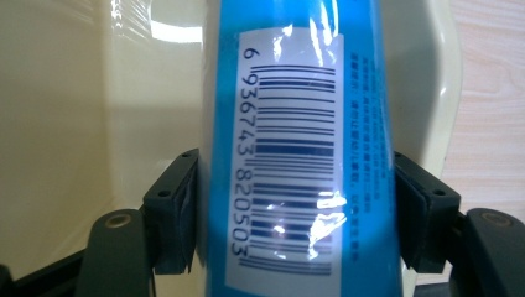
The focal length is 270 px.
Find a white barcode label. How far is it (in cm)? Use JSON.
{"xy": [286, 201], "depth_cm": 6.1}
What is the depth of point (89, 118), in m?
0.187
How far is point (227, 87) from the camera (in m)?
0.065
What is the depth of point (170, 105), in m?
0.217
